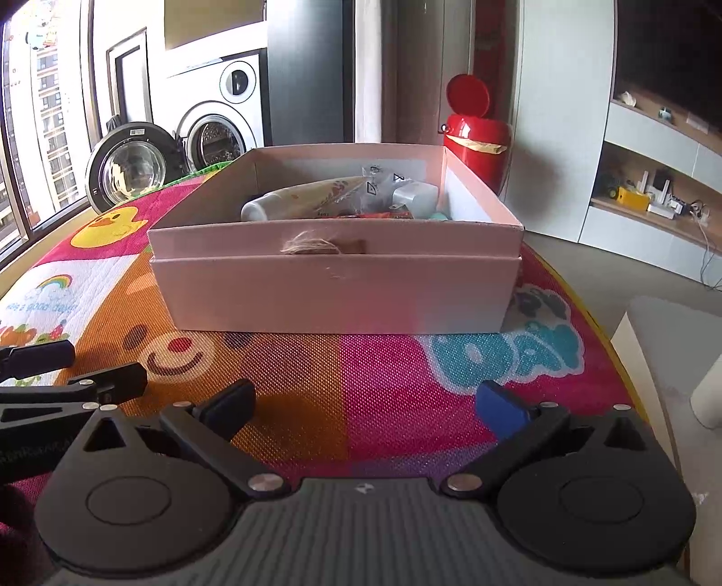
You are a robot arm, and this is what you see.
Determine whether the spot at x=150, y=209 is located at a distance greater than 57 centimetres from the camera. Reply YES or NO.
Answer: NO
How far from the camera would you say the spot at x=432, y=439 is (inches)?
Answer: 5.4 inches from the camera.
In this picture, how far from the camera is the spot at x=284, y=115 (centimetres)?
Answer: 112.4 centimetres or so.
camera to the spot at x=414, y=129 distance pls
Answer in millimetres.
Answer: Estimated at 1238 millimetres.
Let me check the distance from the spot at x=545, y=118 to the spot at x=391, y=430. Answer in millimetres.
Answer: It's about 1581 millimetres.
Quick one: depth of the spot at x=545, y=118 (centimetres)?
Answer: Somewhere near 118.6 centimetres.
